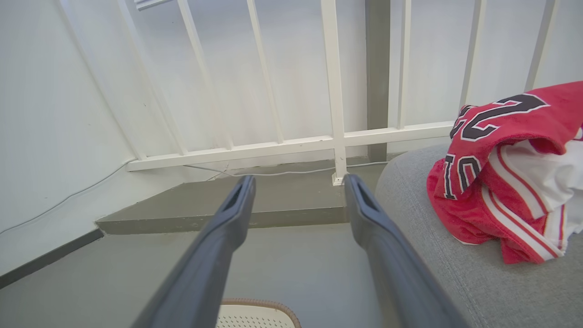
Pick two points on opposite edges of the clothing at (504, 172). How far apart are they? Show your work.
Actual size ≈ 16.6 cm
Opposite edges: (504, 99), (504, 261)
Apparent size = 261 - 99 = 162 px
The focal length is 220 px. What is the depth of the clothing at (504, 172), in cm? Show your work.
Depth = focal length * actual size / apparent size = 220 * 16.6 / 162 = 22.5 cm
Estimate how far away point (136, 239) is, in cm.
87.0
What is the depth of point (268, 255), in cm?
70.0
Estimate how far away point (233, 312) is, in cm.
45.0
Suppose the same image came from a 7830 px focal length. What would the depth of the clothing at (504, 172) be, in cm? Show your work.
Depth = focal length * actual size / apparent size = 7830 * 16.6 / 162 = 802.3 cm
